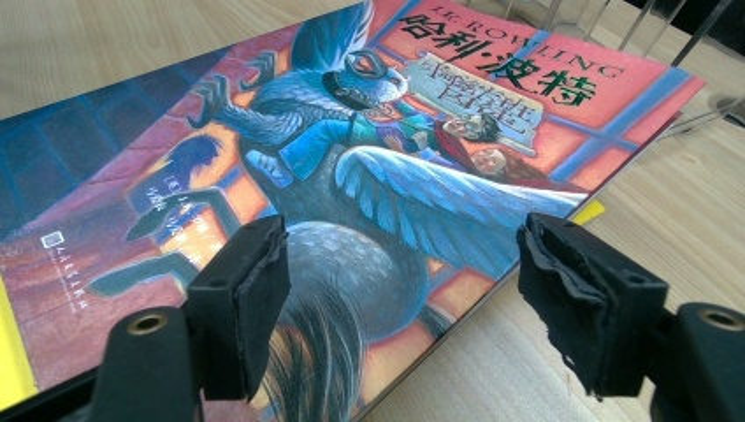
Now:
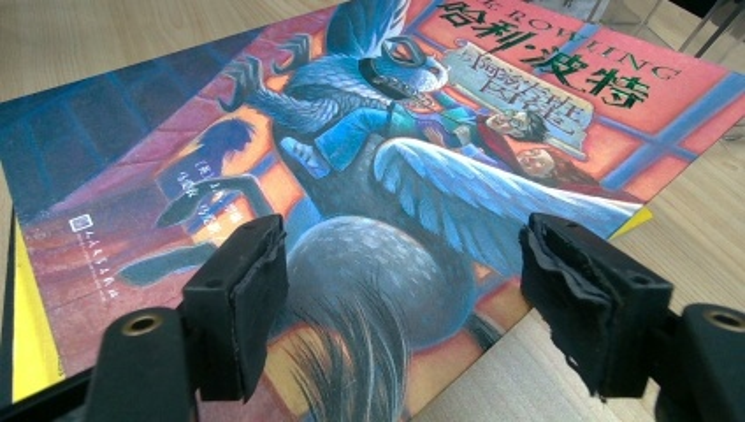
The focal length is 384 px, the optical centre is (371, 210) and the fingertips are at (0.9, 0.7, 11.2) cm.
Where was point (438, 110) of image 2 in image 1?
[397, 118]
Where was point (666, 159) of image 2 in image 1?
[610, 150]
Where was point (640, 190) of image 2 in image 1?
[585, 181]
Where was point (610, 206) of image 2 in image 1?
[557, 197]
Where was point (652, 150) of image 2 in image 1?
[597, 143]
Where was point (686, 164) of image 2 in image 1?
[629, 155]
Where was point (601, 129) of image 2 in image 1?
[551, 126]
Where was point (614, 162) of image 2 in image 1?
[561, 156]
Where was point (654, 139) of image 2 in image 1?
[599, 133]
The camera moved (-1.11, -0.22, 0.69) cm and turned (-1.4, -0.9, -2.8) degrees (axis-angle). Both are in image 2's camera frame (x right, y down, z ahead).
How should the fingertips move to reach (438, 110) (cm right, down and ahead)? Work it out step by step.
In image 1: (397, 118)
Lens distortion: small
With the camera's turn undone = (397, 118) rotated by (1.4, 0.9, 2.8) degrees = (408, 109)
Shift in x = 408 - 438 = -30 px
Pixels from centre = 408 - 371 = 37 px
Depth = (focal length · move right - pixels from centre · move ahead) / shift = (384 · (-1.11) - 37 · 0.69) / (-30) = (-426.24 - 25.53) / (-30) = -451.77 / (-30) = 15.1 cm
Right of the camera = (x - centre x) · depth / focal length = (438 - 371) · 15.1 / 384 = 2.6 cm
Down from the camera = (y - centre y) · depth / focal length = (110 - 210) · 15.1 / 384 = -3.9 cm
Offset = (right, down, depth) - fingertips = (2.6, -3.9, 15.1) - (0.9, 0.7, 11.2) = (1.7, -4.6, 3.9) cm
Between the fingers? no
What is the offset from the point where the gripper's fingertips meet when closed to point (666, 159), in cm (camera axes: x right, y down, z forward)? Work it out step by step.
In image 1: (610, 150)
Lens distortion: small
With the camera's turn undone = (610, 150) rotated by (1.4, 0.9, 2.8) degrees = (622, 152)
Shift in x = 622 - 666 = -44 px
Pixels from centre = 622 - 371 = 251 px
Depth = (focal length · move right - pixels from centre · move ahead) / shift = (384 · (-1.11) - 251 · 0.69) / (-44) = (-426.24 - 173.19) / (-44) = -599.43 / (-44) = 13.6 cm
Right of the camera ≈ 10.6 cm
Down from the camera ≈ -1.9 cm
Offset = (right, down, depth) - fingertips = (10.6, -1.9, 13.6) - (0.9, 0.7, 11.2) = (9.7, -2.6, 2.4) cm
Between the fingers? no
